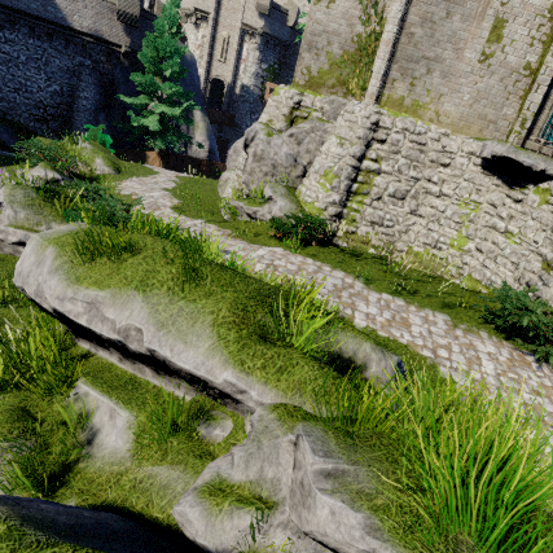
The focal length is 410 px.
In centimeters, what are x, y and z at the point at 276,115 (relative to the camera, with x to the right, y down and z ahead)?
(10, -608, 1716)

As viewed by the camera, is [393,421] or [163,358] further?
[163,358]

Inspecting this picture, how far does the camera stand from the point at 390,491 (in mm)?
2847

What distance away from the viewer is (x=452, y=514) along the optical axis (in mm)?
2479

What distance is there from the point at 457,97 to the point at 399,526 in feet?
47.4

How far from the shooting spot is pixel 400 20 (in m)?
13.6

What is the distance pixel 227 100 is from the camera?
48.8 m

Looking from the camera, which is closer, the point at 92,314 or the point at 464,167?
the point at 92,314

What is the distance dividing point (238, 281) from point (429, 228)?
399 inches

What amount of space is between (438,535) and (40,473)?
16.4 feet

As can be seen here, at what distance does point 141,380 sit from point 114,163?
16.7 m

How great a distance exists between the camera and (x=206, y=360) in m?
4.59

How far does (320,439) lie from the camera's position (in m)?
3.41

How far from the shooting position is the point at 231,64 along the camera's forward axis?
47.9 metres

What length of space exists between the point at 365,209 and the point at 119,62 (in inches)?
1020

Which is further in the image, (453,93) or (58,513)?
(453,93)

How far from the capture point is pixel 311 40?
17108mm

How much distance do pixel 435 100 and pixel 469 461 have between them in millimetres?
13872

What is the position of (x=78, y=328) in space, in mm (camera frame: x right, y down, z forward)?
(-3171, 890, 6933)

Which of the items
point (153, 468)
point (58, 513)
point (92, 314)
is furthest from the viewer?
point (92, 314)

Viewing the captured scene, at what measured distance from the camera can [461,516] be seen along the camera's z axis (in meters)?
2.63

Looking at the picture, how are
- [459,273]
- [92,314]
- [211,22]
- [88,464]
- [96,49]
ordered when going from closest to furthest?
1. [88,464]
2. [92,314]
3. [459,273]
4. [96,49]
5. [211,22]

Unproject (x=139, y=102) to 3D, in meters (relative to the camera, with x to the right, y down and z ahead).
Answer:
(-8.53, -10.73, 28.93)
